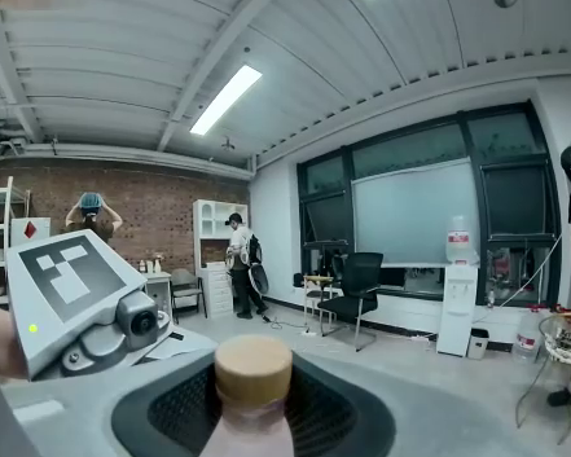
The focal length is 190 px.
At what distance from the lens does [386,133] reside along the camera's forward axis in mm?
2516

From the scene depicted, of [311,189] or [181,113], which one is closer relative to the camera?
[181,113]

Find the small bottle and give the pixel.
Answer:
(244, 453)

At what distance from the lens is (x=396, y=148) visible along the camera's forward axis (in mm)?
2477

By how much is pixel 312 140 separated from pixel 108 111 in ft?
9.227

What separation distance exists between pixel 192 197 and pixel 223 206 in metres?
0.564

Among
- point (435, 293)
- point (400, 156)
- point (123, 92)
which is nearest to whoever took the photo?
point (123, 92)

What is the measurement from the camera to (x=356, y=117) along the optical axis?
2386mm

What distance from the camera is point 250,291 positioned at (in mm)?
2841

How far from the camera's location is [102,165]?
6.987 feet

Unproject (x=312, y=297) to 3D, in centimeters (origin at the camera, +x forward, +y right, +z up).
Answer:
(237.7, 35.7, -85.9)

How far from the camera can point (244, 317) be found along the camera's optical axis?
2616mm

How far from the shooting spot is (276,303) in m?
3.300

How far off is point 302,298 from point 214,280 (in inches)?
54.49

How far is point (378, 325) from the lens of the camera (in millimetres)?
2118

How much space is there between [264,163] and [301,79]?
1809 mm

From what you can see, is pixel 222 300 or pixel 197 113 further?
pixel 222 300

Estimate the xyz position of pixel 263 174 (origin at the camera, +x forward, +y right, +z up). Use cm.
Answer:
(374.3, -41.1, 105.8)
